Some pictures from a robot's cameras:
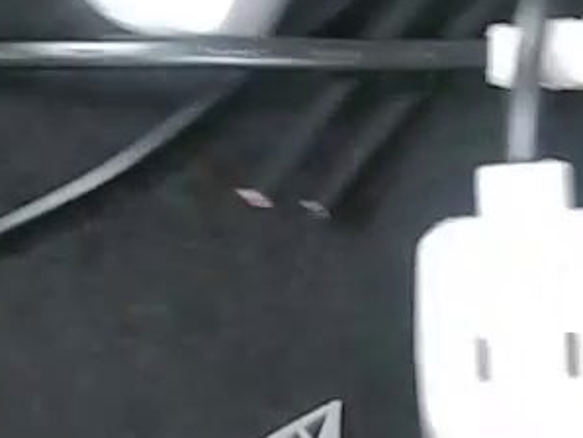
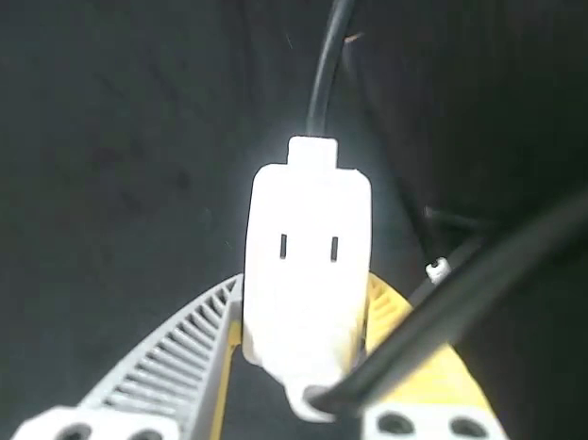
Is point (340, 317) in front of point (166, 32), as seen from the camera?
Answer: yes
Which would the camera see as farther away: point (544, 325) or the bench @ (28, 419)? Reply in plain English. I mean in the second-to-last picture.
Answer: That would be the bench @ (28, 419).
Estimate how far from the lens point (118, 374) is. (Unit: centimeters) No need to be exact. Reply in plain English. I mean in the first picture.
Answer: Estimated at 15 cm.
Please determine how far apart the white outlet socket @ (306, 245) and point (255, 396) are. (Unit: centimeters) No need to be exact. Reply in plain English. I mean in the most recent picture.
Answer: Estimated: 19 cm.
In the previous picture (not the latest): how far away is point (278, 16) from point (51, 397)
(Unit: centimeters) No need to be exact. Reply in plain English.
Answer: 8 cm
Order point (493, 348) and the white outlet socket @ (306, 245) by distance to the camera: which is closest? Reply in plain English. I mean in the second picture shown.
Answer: Closer: the white outlet socket @ (306, 245)
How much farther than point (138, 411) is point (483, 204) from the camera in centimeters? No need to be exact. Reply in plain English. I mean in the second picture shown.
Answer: Approximately 17 cm.
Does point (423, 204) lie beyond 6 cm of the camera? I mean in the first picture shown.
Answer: yes
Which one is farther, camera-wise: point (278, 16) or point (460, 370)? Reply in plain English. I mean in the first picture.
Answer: Looks like point (278, 16).
